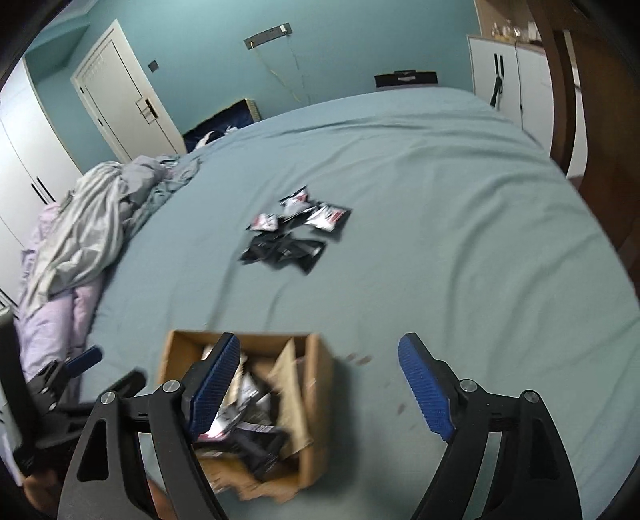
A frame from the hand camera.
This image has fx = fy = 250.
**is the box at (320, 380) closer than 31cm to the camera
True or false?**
True.

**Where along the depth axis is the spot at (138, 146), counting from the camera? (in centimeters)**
180.3cm.

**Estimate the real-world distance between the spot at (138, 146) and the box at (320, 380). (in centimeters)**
281.8cm.

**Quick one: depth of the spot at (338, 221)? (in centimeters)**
35.7cm.

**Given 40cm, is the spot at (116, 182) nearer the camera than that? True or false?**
False.

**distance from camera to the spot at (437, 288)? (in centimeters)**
26.1cm.

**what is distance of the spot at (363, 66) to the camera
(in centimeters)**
125.5cm.

